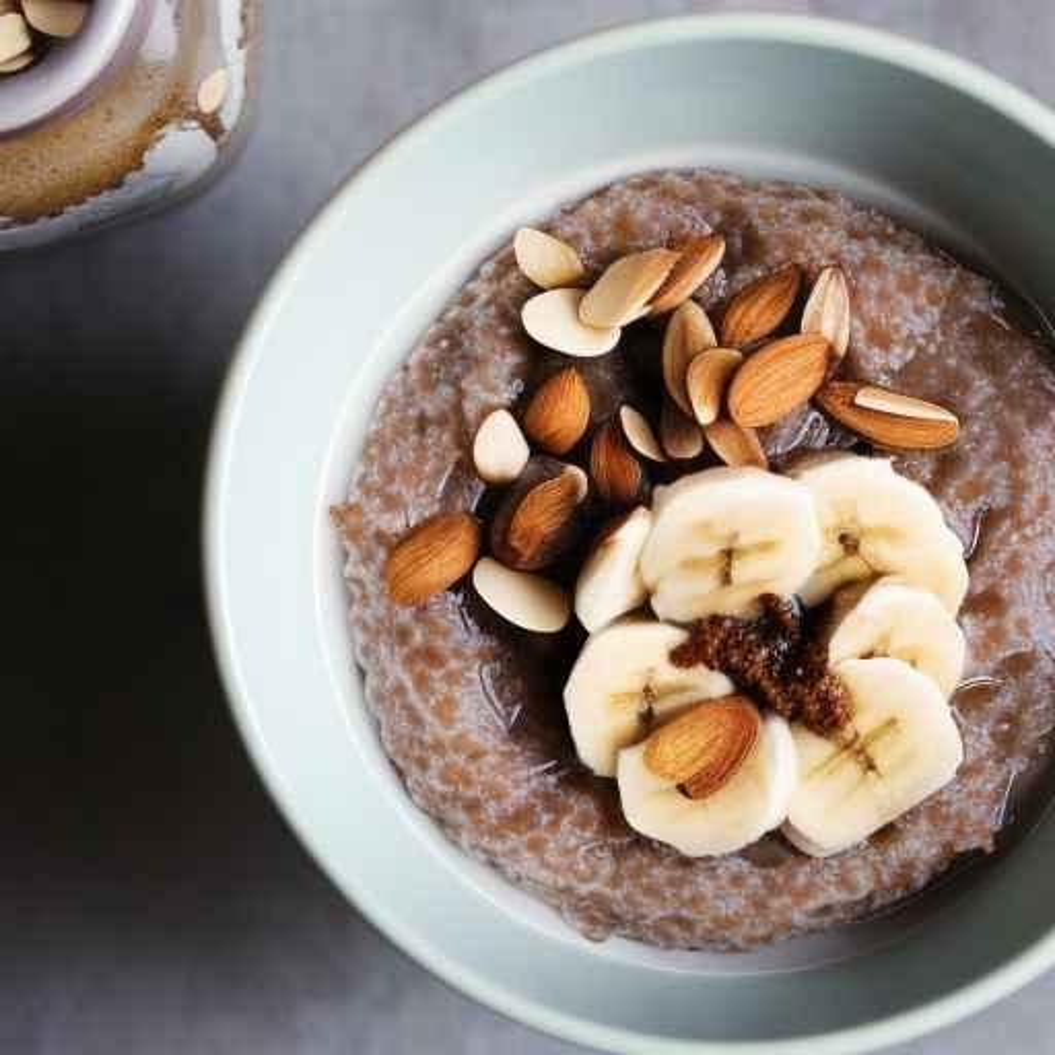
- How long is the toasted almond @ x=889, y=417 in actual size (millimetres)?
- 24mm
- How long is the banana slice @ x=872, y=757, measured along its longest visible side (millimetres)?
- 34mm
